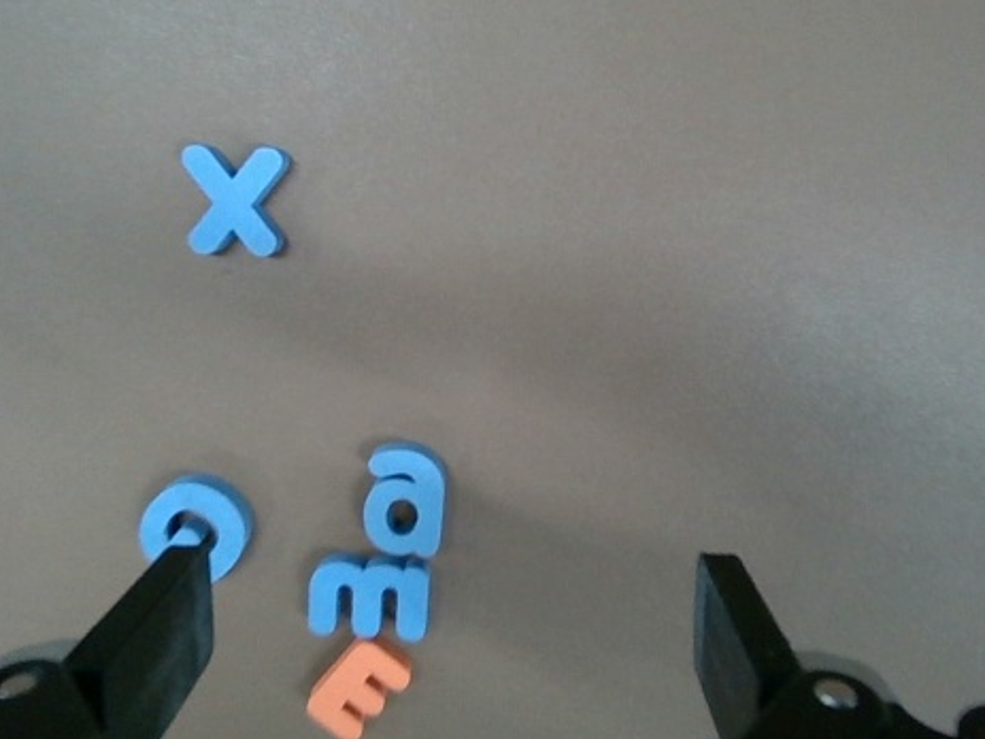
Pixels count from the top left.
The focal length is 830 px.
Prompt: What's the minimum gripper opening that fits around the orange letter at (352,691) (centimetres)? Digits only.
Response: 2.1

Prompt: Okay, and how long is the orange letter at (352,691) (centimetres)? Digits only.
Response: 3.3

